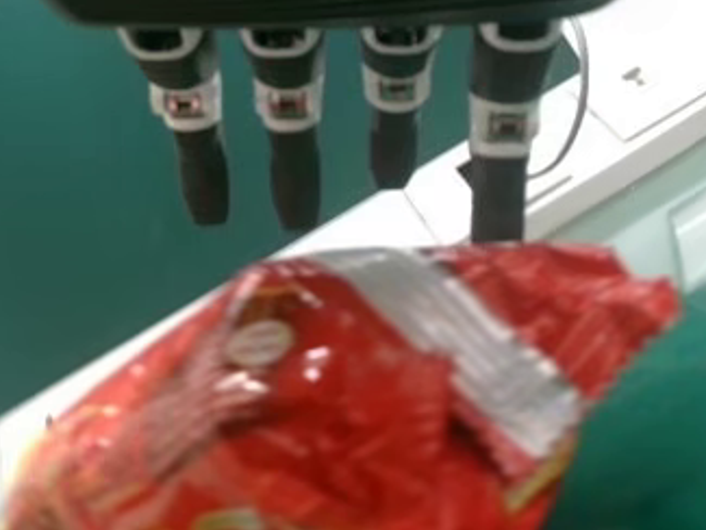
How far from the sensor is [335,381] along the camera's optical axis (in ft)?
0.297

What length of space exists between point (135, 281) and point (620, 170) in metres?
0.401

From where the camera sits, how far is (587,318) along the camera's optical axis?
10.7 cm

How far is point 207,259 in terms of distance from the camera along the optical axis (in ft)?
2.212

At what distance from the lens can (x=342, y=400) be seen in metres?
0.089

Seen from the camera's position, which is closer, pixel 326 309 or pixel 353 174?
pixel 326 309

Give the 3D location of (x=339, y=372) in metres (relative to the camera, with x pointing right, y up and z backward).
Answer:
(-0.001, -0.012, -0.091)

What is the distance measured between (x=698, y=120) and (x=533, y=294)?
1.764 ft

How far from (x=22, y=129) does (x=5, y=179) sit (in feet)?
0.155

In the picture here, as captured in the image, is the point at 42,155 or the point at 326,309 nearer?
the point at 326,309

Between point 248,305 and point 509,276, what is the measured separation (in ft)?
0.117

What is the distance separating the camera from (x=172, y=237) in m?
0.675

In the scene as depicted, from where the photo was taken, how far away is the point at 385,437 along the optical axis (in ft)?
0.288

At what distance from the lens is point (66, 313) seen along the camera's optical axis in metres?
0.687

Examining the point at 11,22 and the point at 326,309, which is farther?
the point at 11,22

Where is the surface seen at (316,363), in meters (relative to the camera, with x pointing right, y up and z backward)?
(-0.004, -0.011, -0.092)

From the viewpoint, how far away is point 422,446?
88 mm

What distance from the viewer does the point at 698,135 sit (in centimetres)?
58.5

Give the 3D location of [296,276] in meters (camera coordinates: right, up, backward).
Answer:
(-0.007, -0.002, -0.103)

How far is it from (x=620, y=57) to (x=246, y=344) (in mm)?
616

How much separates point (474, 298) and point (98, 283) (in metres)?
0.622
